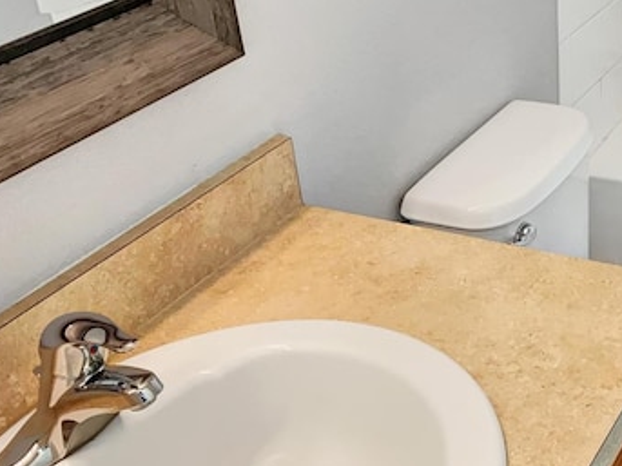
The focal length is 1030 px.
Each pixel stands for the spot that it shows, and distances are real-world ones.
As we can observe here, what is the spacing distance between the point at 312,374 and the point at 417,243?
0.77 feet

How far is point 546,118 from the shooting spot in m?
1.61

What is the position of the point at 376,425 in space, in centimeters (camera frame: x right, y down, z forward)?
(6, 18, 95)

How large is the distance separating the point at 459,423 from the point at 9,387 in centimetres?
41

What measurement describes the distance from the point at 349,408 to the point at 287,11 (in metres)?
0.50

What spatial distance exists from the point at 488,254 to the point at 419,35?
49 cm

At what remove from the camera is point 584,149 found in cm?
156

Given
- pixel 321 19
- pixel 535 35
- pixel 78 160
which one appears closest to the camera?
pixel 78 160

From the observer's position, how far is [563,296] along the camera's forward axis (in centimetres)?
101

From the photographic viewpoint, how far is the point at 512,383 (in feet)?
2.93

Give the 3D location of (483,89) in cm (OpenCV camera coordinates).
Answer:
(28, -23, 167)

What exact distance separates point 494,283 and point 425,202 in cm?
39

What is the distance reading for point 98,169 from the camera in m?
1.03

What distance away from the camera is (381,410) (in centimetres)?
94

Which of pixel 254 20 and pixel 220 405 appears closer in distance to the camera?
pixel 220 405

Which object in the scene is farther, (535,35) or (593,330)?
(535,35)

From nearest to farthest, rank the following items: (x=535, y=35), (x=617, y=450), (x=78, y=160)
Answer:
(x=617, y=450) → (x=78, y=160) → (x=535, y=35)

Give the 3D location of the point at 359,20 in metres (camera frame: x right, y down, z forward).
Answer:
(0.06, -0.28, 1.35)

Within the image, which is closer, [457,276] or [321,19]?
[457,276]

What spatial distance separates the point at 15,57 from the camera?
1.00 meters

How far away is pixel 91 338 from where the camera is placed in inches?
32.2

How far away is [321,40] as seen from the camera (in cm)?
129

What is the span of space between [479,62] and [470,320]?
2.48ft
